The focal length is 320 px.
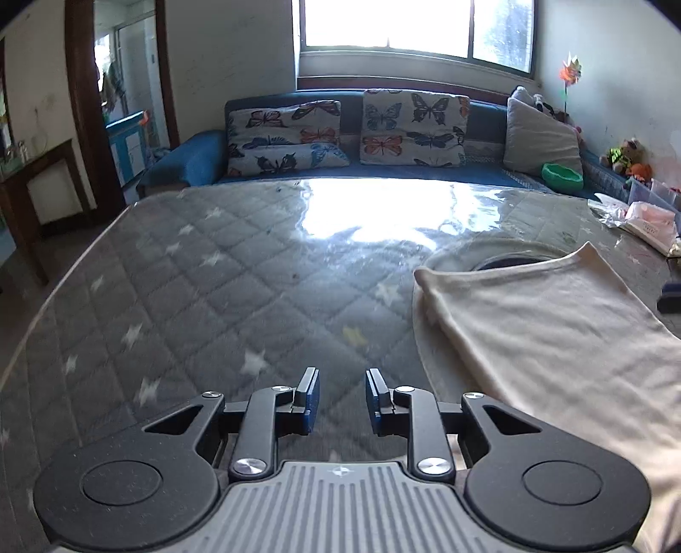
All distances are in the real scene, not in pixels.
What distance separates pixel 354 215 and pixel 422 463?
368mm

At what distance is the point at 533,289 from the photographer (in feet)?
0.949

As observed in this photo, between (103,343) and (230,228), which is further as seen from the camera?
(230,228)

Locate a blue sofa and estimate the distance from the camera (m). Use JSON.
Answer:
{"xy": [383, 170], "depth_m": 1.452}

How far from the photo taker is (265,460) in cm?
6.3

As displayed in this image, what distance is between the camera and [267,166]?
1.374 metres

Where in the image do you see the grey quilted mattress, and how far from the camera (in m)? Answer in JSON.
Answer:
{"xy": [204, 289], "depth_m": 0.293}

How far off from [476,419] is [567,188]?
5.871ft

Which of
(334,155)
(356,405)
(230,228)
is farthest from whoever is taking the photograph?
(334,155)

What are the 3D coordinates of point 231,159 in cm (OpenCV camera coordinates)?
(-55.5, -69.6, 140.1)

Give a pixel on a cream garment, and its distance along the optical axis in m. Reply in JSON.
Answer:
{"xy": [541, 336], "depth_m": 0.243}

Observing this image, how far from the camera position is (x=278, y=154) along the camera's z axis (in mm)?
1399

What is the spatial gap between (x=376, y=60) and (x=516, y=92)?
3.417 feet

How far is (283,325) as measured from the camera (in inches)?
10.13

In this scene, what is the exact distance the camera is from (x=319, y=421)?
194 millimetres

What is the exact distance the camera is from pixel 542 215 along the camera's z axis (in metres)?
0.428

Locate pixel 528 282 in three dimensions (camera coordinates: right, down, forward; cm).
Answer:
(19.9, -1.8, 29.8)

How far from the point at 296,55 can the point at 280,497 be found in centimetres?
208.9

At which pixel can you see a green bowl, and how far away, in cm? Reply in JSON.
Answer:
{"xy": [562, 177], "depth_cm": 140.3}

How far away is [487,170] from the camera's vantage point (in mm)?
1535

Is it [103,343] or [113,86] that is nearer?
[103,343]
